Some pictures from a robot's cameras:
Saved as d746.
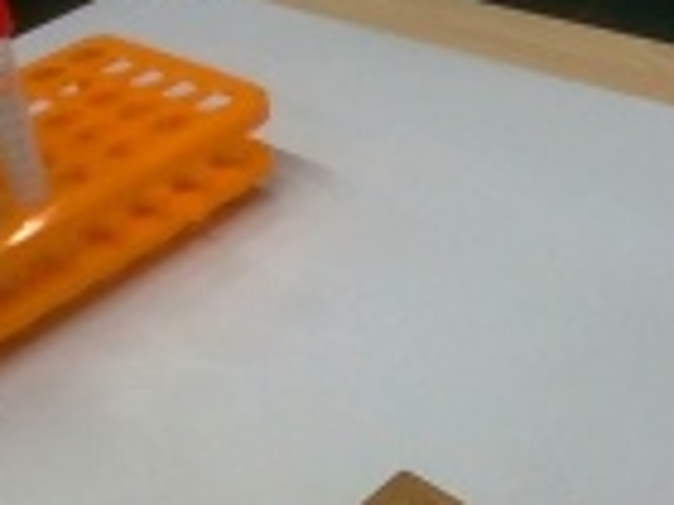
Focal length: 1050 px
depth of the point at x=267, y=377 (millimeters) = 364
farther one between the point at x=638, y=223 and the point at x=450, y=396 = point at x=638, y=223
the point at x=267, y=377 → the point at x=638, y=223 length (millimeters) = 160
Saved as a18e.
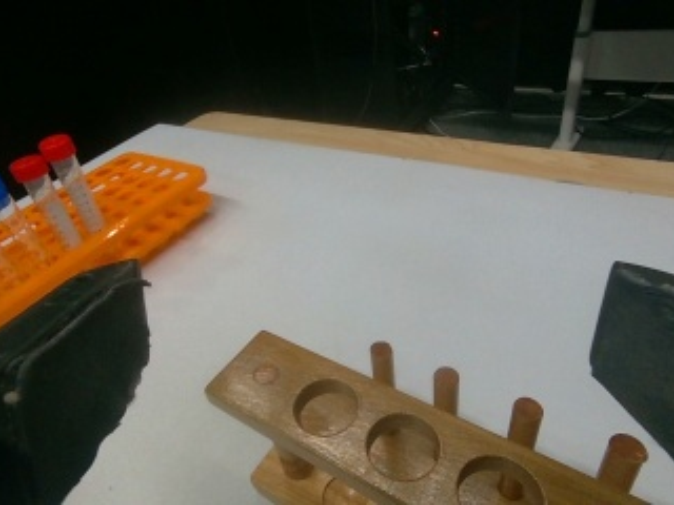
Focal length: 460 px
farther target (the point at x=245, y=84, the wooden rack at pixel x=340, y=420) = point at x=245, y=84
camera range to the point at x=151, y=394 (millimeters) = 279
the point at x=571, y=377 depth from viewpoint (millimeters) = 250
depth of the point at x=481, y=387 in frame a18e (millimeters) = 253
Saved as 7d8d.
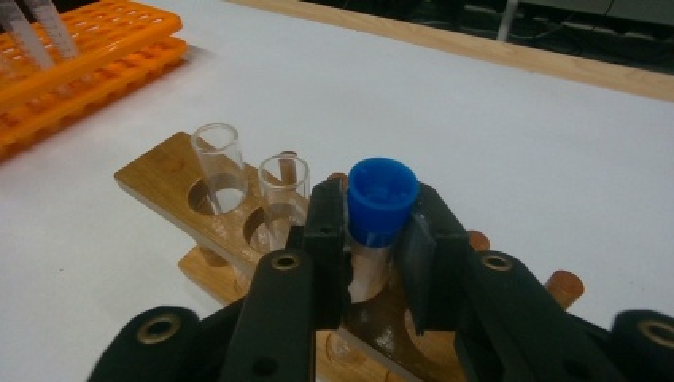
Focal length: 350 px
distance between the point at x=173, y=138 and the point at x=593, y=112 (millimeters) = 326
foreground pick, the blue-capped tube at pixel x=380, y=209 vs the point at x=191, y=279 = blue-capped tube at pixel x=380, y=209
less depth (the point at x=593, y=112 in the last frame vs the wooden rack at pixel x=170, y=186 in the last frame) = wooden rack at pixel x=170, y=186 in the last frame
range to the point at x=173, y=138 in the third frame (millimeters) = 154
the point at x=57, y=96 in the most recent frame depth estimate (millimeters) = 301
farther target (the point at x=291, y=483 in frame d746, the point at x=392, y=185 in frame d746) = point at x=392, y=185 in frame d746
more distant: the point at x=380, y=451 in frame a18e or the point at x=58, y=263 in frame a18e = point at x=58, y=263 in frame a18e
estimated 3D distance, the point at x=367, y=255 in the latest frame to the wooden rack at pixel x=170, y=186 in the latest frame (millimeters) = 88
